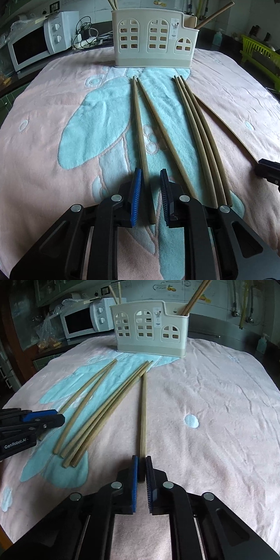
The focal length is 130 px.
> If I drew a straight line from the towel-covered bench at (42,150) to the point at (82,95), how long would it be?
0.116 m
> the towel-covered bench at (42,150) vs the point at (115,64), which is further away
the point at (115,64)
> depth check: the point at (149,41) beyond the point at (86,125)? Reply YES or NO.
YES
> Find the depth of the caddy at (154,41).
0.224 m
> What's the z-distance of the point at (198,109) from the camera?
0.175 m
